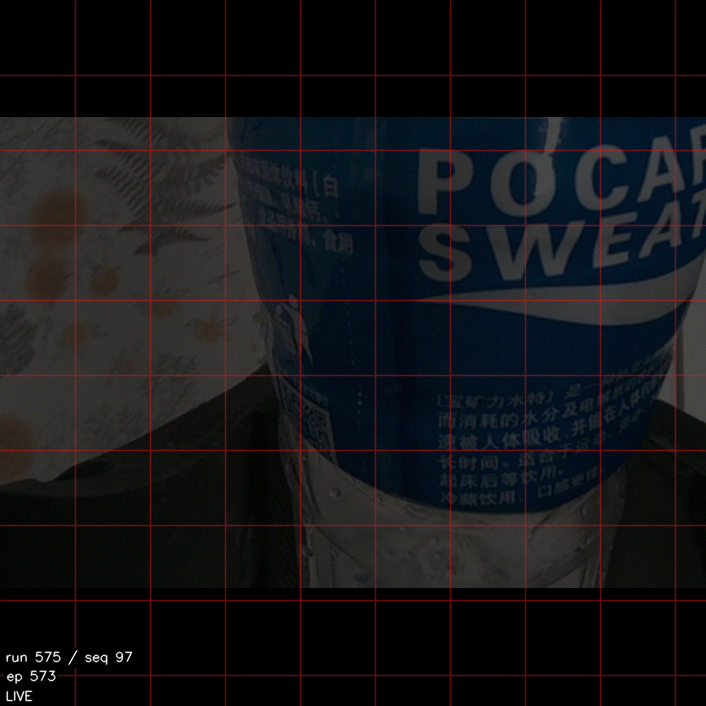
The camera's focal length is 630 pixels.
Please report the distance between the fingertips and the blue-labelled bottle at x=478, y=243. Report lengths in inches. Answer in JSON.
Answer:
{"result_in": 3.7}
